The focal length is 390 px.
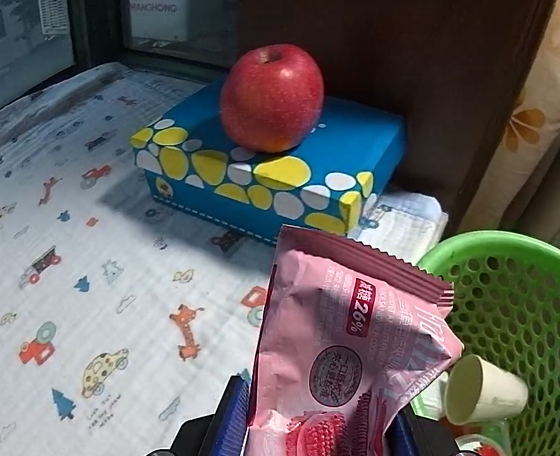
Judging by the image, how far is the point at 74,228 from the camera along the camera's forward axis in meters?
0.377

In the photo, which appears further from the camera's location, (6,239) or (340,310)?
(6,239)

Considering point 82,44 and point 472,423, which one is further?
point 82,44

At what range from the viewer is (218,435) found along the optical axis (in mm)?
82

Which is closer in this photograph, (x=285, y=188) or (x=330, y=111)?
(x=285, y=188)

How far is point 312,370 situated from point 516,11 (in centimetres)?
33.1

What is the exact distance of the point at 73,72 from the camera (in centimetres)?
69.3

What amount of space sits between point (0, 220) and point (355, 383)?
0.473m

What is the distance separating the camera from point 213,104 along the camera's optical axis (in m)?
0.383

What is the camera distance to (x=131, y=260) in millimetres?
346

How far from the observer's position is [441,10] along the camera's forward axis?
0.287 meters

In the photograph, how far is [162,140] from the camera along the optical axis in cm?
33.7

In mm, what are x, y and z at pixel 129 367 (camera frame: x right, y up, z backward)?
(-120, -103, -270)

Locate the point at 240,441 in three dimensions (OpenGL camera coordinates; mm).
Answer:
(-12, -60, -98)

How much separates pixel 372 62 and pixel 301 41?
0.082 m

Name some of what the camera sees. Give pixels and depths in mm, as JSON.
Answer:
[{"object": "tissue box", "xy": [276, 179], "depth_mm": 290}, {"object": "crumpled pink snack wrapper", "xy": [345, 417], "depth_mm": 104}, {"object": "cream paper cup", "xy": [485, 397], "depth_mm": 323}]

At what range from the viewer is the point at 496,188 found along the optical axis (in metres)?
0.664

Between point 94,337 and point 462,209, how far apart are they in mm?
413
